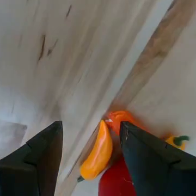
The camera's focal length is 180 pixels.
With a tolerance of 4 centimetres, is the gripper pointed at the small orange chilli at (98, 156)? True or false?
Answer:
True.
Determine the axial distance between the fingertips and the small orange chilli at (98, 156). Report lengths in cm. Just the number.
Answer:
0.6
